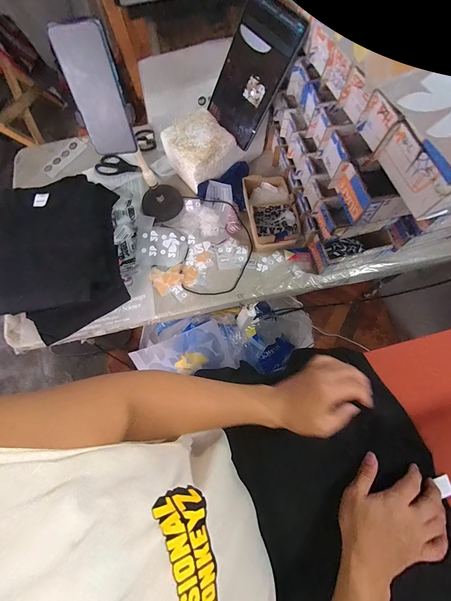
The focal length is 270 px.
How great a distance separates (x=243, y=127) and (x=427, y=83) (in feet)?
1.40

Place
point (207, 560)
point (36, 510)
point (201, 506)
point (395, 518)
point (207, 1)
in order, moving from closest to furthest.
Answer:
point (36, 510)
point (207, 560)
point (201, 506)
point (395, 518)
point (207, 1)

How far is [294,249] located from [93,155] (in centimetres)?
63.9

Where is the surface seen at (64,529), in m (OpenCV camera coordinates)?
(-0.082, 0.116, 0.145)

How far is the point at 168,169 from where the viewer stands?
29.99 inches

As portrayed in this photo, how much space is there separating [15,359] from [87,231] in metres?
1.20

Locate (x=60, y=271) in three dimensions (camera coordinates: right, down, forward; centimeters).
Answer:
(-34.1, -6.2, 56.9)

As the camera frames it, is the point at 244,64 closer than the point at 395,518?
No

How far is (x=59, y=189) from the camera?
0.59 meters

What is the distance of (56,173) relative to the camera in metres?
0.80

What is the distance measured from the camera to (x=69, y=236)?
574 millimetres

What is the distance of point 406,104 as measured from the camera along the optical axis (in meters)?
0.29

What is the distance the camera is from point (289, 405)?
364 mm

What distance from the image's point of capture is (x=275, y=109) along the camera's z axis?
645 millimetres

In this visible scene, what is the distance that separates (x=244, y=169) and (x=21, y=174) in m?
0.65

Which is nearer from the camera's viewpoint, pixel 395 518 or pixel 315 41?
pixel 395 518

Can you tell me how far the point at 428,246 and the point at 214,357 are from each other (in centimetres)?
66.7

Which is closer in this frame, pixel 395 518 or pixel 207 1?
pixel 395 518

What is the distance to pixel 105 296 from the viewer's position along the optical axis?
59.8cm

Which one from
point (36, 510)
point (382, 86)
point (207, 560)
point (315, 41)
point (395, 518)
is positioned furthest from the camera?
point (315, 41)

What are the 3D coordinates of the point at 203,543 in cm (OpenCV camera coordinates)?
(-1.6, 17.8, 20.5)

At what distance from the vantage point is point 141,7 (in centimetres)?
91.8

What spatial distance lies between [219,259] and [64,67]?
0.43 m
